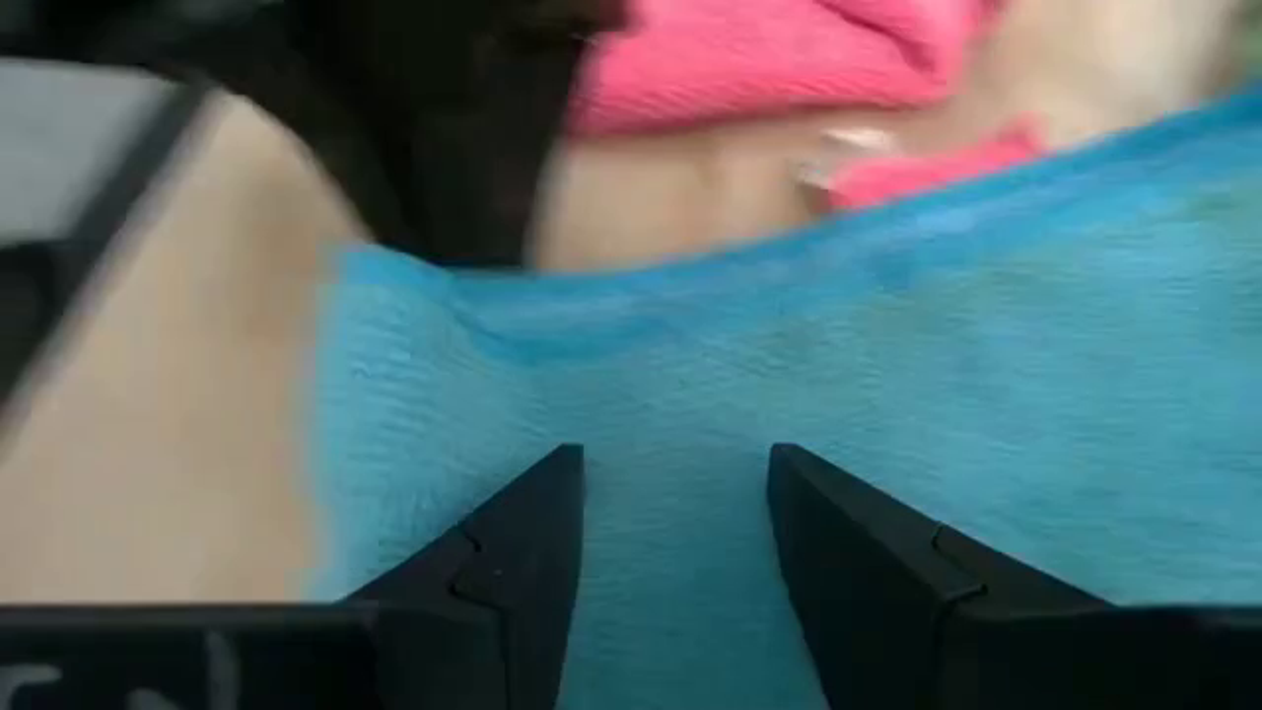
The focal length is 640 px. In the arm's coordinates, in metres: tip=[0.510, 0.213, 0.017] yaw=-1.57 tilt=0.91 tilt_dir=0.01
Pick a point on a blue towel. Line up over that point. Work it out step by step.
Blue towel: at (992, 336)
Where the gripper would land: (684, 494)
Gap right in the picture ~ 0.066 m
Gap up in the picture ~ 0.033 m
Picture right, in the arm's axes = (cos(yaw), sin(yaw)) = (cos(-1.57), sin(-1.57)) = (0.001, -1.000)
Picture up, in the arm's axes = (-sin(yaw), cos(yaw)) = (1.000, 0.001)
Move = gap right * picture right + gap up * picture up = 0.066 * (0.001, -1.000) + 0.033 * (1.000, 0.001) = (0.033, -0.066) m
Target = tip + move = (0.510, 0.213) + (0.033, -0.066) = (0.543, 0.147) m
Distance to move = sqrt(0.033**2 + (-0.066)**2) = 0.074 m
Lined up before moving (within 0.02 m)? 0.074 >= 0.02, so no
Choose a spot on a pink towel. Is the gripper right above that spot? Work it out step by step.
Pink towel: at (706, 60)
Where the gripper would land: (684, 494)
Gap right in the picture ~ 0.011 m
Gap up in the picture ~ 0.124 m
Picture right, in the arm's axes = (cos(yaw), sin(yaw)) = (cos(-1.57), sin(-1.57)) = (0.001, -1.000)
Picture up, in the arm's axes = (-sin(yaw), cos(yaw)) = (1.000, 0.001)
Move = gap right * picture right + gap up * picture up = 0.011 * (0.001, -1.000) + 0.124 * (1.000, 0.001) = (0.124, -0.011) m
Target = tip + move = (0.510, 0.213) + (0.124, -0.011) = (0.634, 0.202) m
Distance to move = sqrt(0.124**2 + (-0.011)**2) = 0.124 m
Lined up (within 0.02 m)? 0.124 >= 0.02, so no
